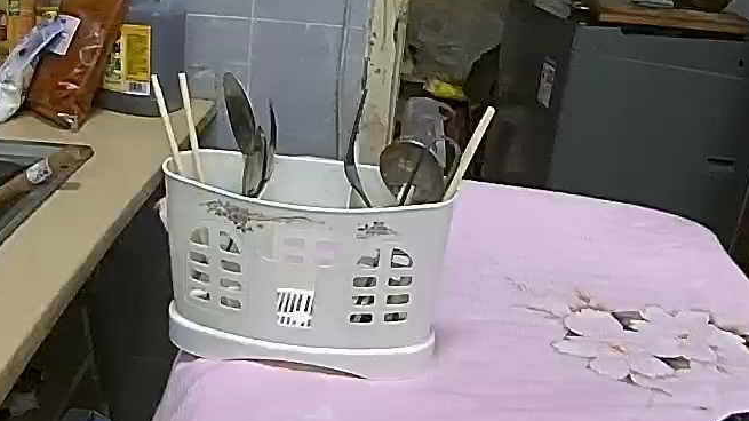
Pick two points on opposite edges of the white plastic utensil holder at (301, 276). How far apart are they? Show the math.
Real size: about 17.6 cm
Opposite edges: (170, 246), (439, 279)
Size in pixels = sqrt((439 - 170)^2 + (279 - 246)^2) = 271 px
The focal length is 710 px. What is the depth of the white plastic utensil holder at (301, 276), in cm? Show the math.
Depth = focal length * real size / size in pixels = 710 * 17.6 / 271 = 46.1 cm
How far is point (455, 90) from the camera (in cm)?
212.5
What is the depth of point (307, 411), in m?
0.42
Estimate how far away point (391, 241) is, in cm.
42.5
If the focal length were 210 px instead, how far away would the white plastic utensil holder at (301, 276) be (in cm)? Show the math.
Depth = focal length * real size / size in pixels = 210 * 17.6 / 271 = 13.6 cm
